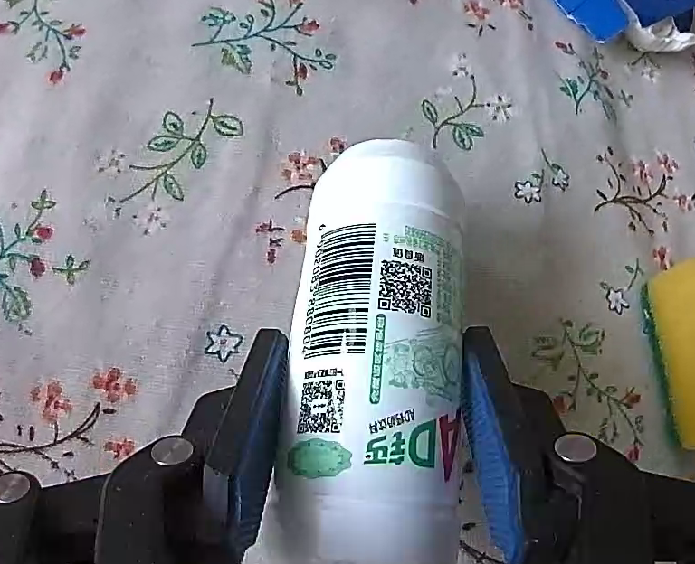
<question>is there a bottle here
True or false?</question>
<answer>True</answer>
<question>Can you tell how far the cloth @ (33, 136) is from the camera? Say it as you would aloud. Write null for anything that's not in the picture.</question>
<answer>Six inches</answer>
